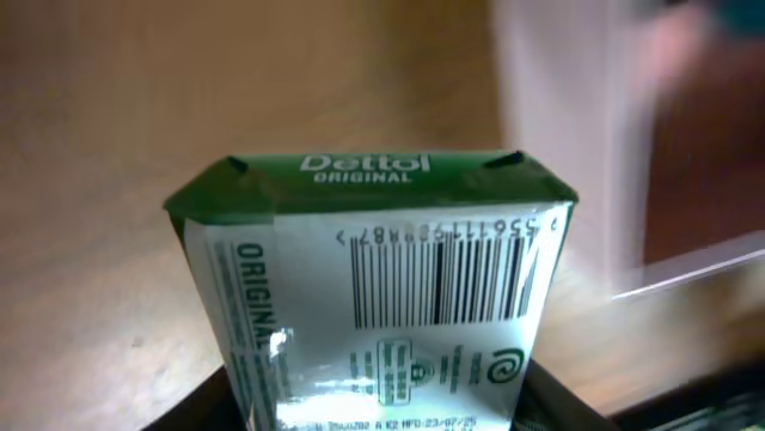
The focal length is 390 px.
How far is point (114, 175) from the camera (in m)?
0.200
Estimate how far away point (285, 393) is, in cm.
6.4
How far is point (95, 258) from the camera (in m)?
0.215
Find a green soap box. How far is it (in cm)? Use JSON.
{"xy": [372, 275], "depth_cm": 5.4}
